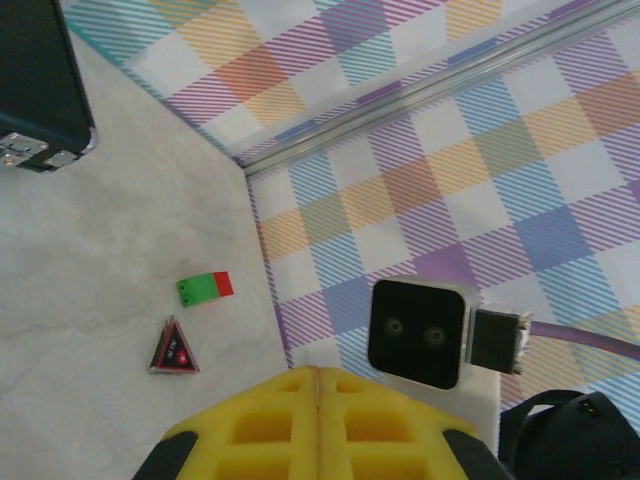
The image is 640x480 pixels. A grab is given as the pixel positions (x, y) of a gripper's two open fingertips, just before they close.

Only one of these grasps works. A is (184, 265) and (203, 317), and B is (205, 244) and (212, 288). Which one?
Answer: A

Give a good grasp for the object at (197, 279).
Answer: [[194, 270], [206, 311]]

